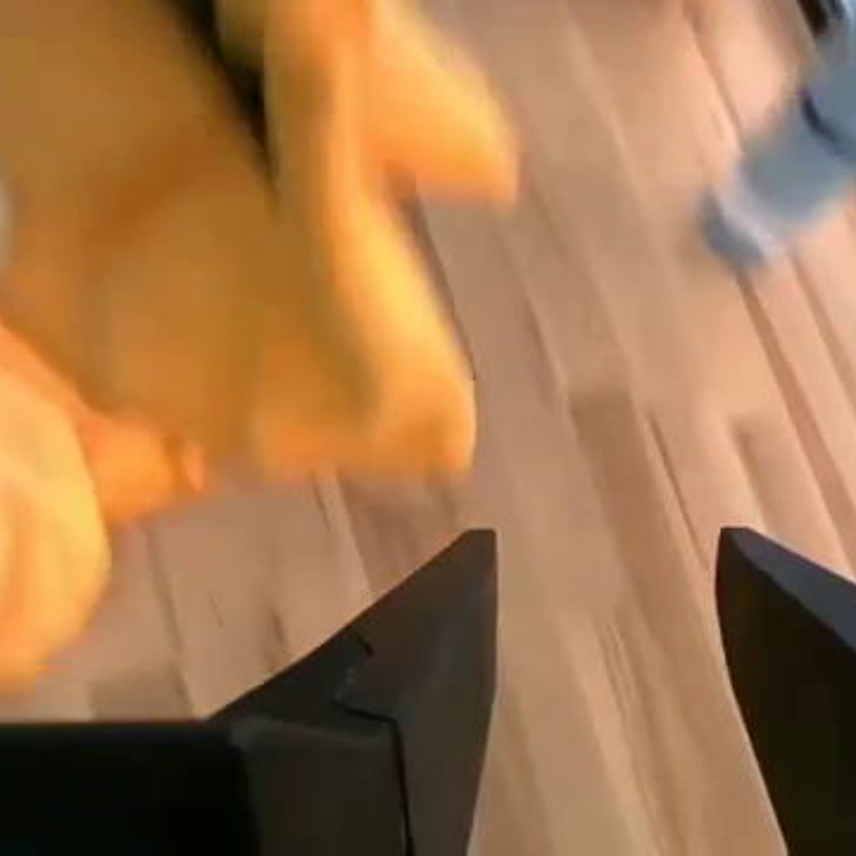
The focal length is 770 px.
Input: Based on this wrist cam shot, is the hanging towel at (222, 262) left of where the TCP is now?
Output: yes
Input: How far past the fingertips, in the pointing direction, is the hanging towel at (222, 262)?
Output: Around 0.047 m to go.
